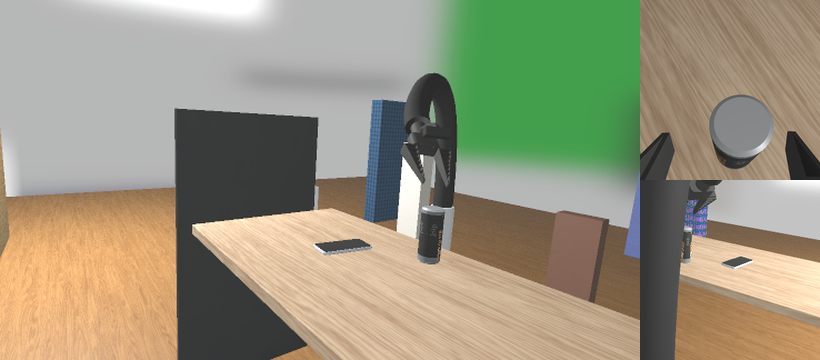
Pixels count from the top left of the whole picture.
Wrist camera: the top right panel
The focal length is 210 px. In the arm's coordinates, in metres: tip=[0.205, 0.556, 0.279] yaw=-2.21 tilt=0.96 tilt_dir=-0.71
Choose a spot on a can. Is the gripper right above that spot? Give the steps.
Can: pixel (740, 130)
Where the gripper would land if lowered vertically: (726, 169)
Offset right in the picture ~ 0.010 m
Offset up in the picture ~ 0.020 m
Picture right, in the arm's axes = (cos(yaw), sin(yaw)) = (cos(-2.21), sin(-2.21)) = (-0.597, -0.803)
Picture up, in the arm's axes = (-sin(yaw), cos(yaw)) = (0.803, -0.597)
Move = offset right * picture right + offset up * picture up = 0.010 * (-0.597, -0.803) + 0.020 * (0.803, -0.597) = (0.010, -0.020) m
New position = tip + move = (0.205, 0.556) + (0.010, -0.020) = (0.215, 0.536) m
Length of the move = sqrt(0.010**2 + (-0.020)**2) = 0.022 m
Lined up (within 0.02 m)? 0.022 >= 0.02, so no
